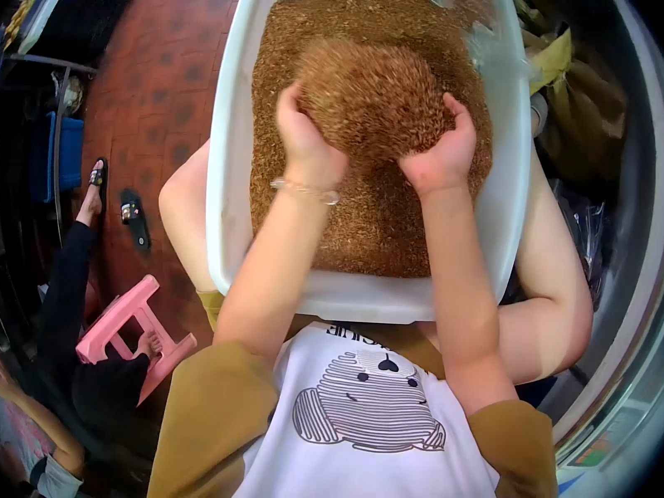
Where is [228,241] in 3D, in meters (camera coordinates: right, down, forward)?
(-0.131, -0.009, 0.305)

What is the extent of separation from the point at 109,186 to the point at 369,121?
40.42 inches

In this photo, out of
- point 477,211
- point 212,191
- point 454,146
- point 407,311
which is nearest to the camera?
point 454,146

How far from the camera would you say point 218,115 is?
0.244 meters

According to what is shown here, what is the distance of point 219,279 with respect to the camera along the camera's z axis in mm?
297

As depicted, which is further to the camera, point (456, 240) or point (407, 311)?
point (407, 311)

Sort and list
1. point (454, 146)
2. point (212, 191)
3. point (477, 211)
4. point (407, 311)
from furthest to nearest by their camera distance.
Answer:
point (477, 211) > point (407, 311) > point (212, 191) > point (454, 146)

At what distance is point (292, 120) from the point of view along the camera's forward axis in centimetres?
22.1

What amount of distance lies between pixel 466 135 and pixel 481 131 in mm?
135

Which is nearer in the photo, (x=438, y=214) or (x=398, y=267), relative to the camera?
(x=438, y=214)

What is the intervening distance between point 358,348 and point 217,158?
0.941ft

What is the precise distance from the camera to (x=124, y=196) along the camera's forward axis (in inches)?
28.01

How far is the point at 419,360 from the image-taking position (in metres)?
0.360

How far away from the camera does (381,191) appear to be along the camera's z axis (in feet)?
1.198

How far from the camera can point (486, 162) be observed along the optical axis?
32.4 centimetres

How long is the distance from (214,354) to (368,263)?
25.0 centimetres

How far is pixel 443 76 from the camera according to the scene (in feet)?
0.883

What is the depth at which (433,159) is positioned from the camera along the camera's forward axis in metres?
0.234

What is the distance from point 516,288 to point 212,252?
508mm

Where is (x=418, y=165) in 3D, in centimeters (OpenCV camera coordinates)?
(8.9, -8.4, 24.2)

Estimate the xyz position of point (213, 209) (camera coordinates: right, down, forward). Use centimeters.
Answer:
(-13.8, -4.5, 27.5)

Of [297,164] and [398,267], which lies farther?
[398,267]

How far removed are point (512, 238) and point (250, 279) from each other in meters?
0.335
